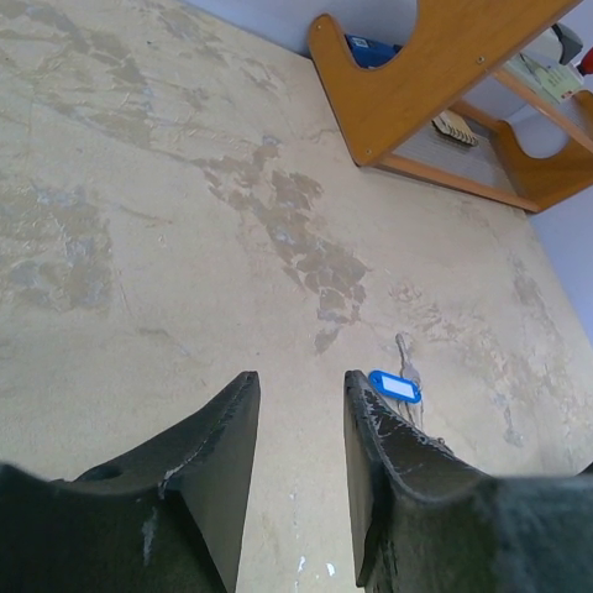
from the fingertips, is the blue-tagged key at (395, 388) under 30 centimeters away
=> yes
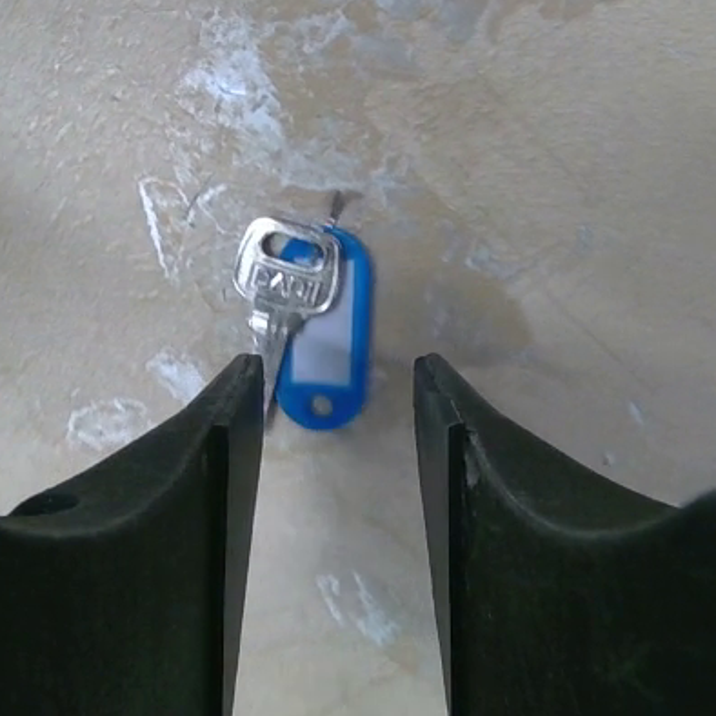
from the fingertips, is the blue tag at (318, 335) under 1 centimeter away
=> no
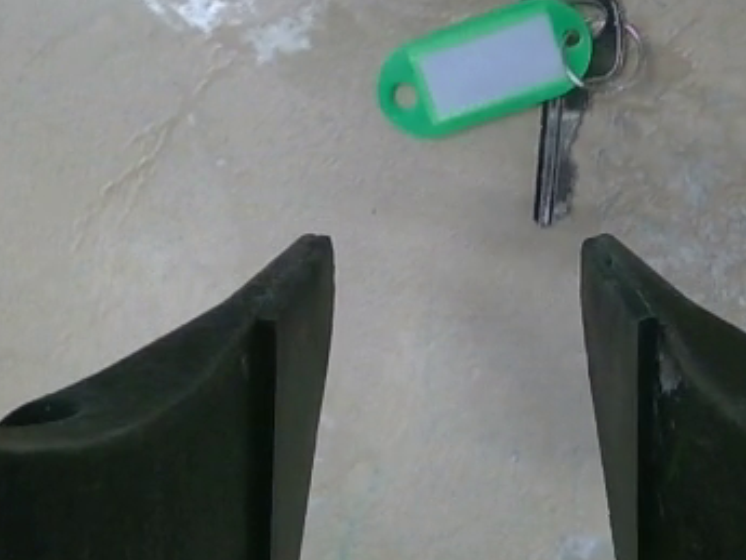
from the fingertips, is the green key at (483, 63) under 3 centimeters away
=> no
